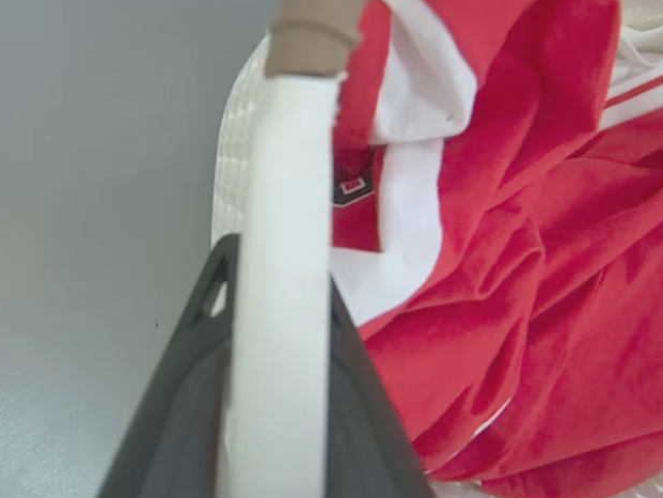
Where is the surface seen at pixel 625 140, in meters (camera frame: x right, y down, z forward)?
(0.117, -0.044, 0.227)

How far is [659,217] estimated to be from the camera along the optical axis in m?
0.216

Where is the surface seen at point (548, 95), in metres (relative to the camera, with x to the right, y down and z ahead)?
(0.063, -0.046, 0.163)

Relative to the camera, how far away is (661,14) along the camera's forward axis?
215mm

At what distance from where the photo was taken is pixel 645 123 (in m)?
0.229

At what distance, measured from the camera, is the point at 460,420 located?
0.189 m

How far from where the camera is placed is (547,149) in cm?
16.7

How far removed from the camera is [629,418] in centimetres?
21.9

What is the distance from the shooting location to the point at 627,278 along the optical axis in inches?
8.74

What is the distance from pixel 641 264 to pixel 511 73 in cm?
10.6

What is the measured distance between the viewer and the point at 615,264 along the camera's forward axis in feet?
0.723

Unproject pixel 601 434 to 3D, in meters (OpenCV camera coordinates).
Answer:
(0.102, 0.071, 0.219)

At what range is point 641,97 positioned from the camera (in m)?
0.229

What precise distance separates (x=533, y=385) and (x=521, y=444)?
0.97 inches
